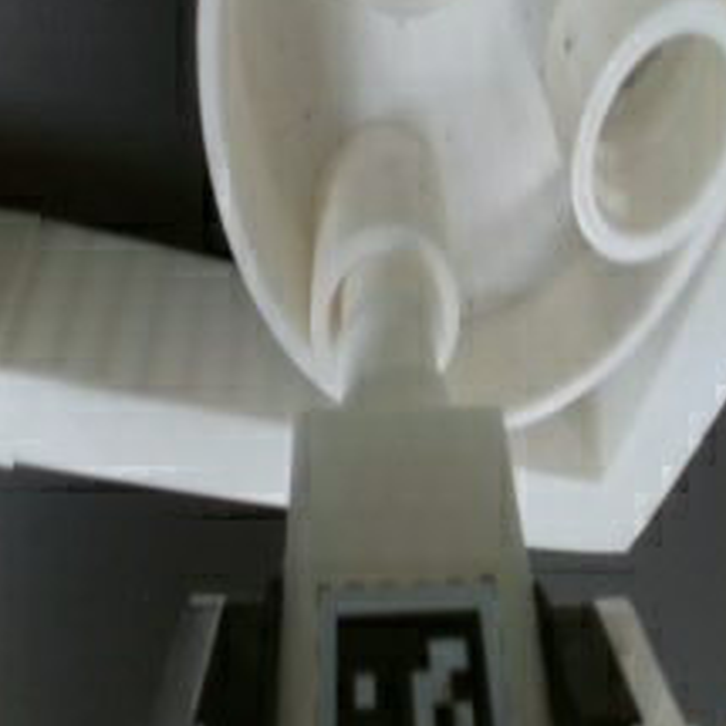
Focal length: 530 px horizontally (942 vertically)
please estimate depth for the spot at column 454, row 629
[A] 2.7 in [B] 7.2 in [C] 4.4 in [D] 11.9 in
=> [A] 2.7 in
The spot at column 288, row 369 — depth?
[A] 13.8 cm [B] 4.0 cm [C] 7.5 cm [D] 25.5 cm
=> [A] 13.8 cm
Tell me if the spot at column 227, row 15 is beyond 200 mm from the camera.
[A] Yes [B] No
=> [B] No
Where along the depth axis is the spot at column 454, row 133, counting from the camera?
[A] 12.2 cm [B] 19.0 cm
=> [A] 12.2 cm
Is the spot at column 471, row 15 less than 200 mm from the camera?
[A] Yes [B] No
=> [A] Yes
